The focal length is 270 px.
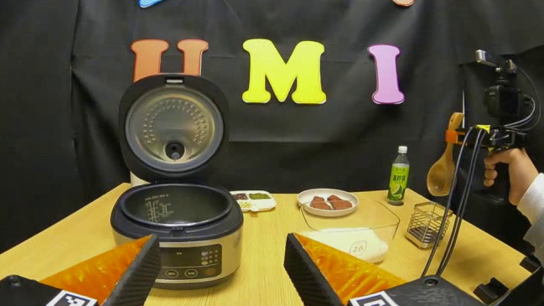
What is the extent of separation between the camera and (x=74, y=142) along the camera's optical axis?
861 millimetres

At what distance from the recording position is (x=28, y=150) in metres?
0.641

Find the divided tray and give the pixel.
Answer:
(254, 201)

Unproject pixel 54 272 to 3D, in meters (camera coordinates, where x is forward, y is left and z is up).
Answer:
(0.298, 0.352, -0.253)

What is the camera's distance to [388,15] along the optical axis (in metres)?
0.953

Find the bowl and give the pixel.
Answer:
(350, 230)

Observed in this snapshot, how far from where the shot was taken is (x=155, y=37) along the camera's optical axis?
87.0 centimetres

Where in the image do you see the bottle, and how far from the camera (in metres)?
(397, 177), 0.753 metres

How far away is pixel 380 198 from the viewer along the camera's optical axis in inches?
33.27

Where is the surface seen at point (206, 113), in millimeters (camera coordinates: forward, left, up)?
(500, 126, 86)

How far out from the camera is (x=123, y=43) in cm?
84.3

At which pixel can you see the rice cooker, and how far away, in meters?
(177, 230), 0.338 meters

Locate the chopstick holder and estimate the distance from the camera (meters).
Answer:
(426,225), 0.495 meters

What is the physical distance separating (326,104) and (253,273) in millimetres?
779

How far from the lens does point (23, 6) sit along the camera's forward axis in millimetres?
466

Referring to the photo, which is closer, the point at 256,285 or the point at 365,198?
the point at 256,285

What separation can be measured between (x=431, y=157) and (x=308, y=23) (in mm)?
809

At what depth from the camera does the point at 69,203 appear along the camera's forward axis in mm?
837

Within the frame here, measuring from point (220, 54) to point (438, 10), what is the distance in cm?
105.8

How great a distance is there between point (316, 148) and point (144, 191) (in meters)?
0.716

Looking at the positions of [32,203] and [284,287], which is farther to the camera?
[32,203]

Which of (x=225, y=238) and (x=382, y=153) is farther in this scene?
(x=382, y=153)

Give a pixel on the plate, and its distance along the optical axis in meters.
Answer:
(328, 202), 0.783 meters
